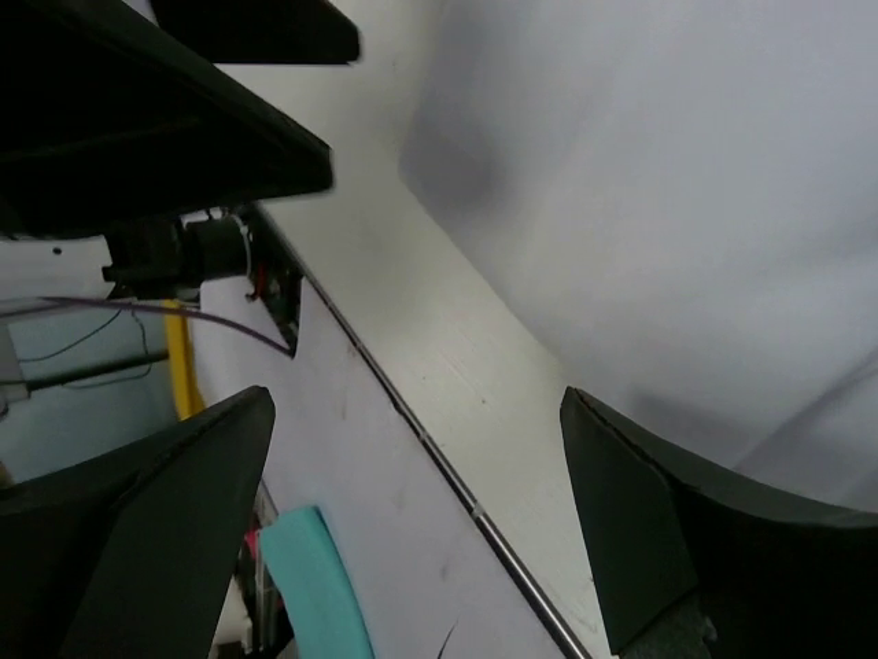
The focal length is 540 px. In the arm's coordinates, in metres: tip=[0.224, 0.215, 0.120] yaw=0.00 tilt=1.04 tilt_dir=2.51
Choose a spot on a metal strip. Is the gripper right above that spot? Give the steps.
Metal strip: at (453, 481)
Spot straight below the gripper: (649, 325)
Error right in the picture ≈ -0.127 m
Error up in the picture ≈ -0.146 m
Picture right, in the arm's axes = (cos(yaw), sin(yaw)) = (cos(0.00), sin(0.00)) = (1.000, 0.000)
Picture up, in the arm's axes = (-sin(yaw), cos(yaw)) = (0.000, 1.000)
Move = error right × picture right + error up × picture up = -0.127 × (1.000, 0.000) + (-0.146) × (0.000, 1.000) = (-0.127, -0.146) m
New position = tip + move = (0.224, 0.215) + (-0.127, -0.146) = (0.097, 0.069) m
Length of the move = √((-0.127)² + (-0.146)²) = 0.194 m
Lined up (within 0.02 m)? 0.194 ≥ 0.02, so no
